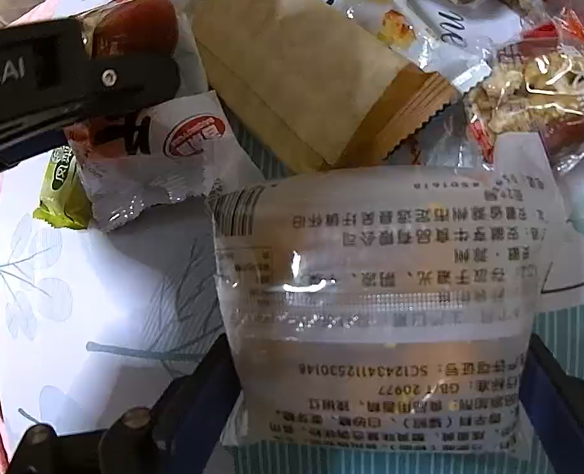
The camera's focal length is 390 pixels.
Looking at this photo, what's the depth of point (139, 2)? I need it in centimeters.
The camera is 11.1 centimeters from point (139, 2).
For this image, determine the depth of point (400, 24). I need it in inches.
Maybe 4.7 inches.
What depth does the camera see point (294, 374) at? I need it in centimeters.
9.7 centimeters, roughly.
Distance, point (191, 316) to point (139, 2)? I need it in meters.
Roughly 0.123 meters.
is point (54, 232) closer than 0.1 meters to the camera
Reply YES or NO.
NO
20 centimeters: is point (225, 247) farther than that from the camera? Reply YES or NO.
NO
